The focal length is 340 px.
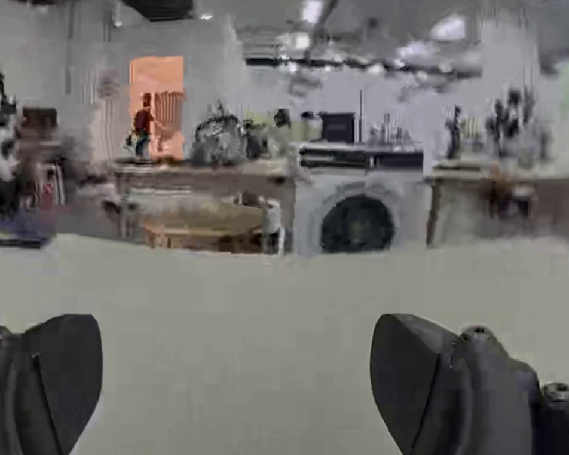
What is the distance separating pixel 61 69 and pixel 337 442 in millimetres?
6678

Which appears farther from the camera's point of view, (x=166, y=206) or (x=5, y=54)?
(x=5, y=54)

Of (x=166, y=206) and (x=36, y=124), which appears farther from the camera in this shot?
(x=36, y=124)

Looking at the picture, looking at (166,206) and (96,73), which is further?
(96,73)

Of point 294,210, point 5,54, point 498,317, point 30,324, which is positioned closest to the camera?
point 30,324

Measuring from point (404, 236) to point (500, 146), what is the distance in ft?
11.484

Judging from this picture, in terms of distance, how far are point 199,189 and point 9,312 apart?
115.9cm

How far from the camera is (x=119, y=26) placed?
532.1 cm

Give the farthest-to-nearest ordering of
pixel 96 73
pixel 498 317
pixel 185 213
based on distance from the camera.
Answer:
pixel 96 73, pixel 185 213, pixel 498 317

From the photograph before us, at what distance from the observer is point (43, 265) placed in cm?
69.1

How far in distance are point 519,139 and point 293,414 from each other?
4.594 m

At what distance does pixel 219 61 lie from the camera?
5749 mm

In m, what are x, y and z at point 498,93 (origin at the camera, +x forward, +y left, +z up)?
(5.494, -4.248, 2.328)

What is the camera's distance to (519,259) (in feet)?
2.994

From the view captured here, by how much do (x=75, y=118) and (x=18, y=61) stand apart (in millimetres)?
1474

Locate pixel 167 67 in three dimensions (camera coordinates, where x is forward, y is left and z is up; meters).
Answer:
(5.778, 2.227, 3.070)

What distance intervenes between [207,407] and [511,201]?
4487mm

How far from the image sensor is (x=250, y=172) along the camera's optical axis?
1535 millimetres

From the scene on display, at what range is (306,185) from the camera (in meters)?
1.447

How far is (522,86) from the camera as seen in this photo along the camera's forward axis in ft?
17.419

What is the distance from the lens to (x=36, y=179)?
334.4 centimetres

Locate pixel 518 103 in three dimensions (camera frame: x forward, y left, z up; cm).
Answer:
(357.1, -308.0, 140.1)

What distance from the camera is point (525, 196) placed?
3.717 m
